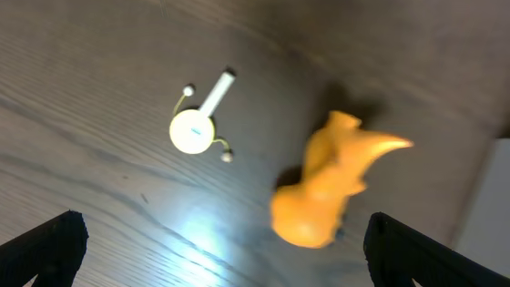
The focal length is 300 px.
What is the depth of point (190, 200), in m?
0.348
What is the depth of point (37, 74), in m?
0.364
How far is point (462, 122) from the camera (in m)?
0.324
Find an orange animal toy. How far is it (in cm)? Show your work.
Pixel: (344, 148)
Opposite edges: (281, 237), (369, 131)
Span in the image = √((369 - 281)² + (237 - 131)²) = 138 px
Real span ≈ 13.3 cm
Depth = focal length × real span / span in the image = 300 × 13.3 / 138 = 28.9 cm
